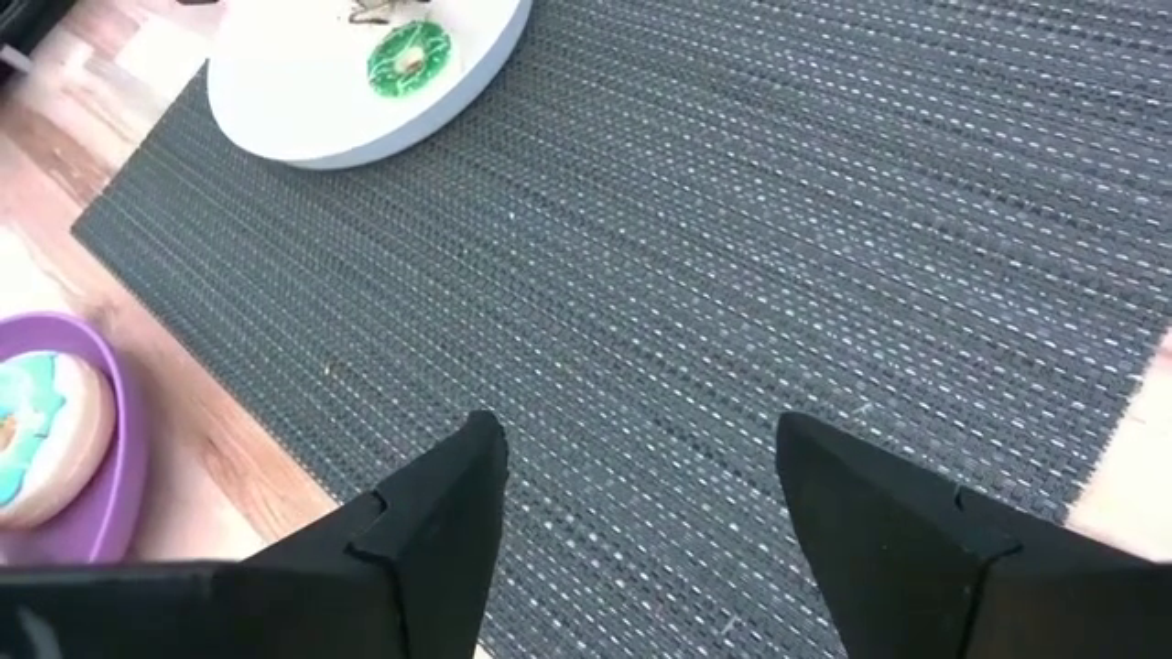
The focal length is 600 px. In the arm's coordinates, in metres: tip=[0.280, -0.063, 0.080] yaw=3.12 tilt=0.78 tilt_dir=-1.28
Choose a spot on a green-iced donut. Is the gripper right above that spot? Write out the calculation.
Green-iced donut: at (409, 57)
Where the gripper would land: (711, 494)
Offset right in the image ≈ -0.125 m
Offset up in the image ≈ 0.206 m
Image right, in the arm's axes = (cos(yaw), sin(yaw)) = (cos(3.12), sin(3.12)) = (-1.000, 0.022)
Image up, in the arm's axes = (-sin(yaw), cos(yaw)) = (-0.022, -1.000)
Move = offset right × image right + offset up × image up = -0.125 × (-1.000, 0.022) + 0.206 × (-0.022, -1.000) = (0.120, -0.209) m
Target = tip + move = (0.280, -0.063) + (0.120, -0.209) = (0.400, -0.272) m
Length of the move = √(0.120² + (-0.209)²) = 0.241 m
Lined up (within 0.02 m)? 0.241 ≥ 0.02, so no
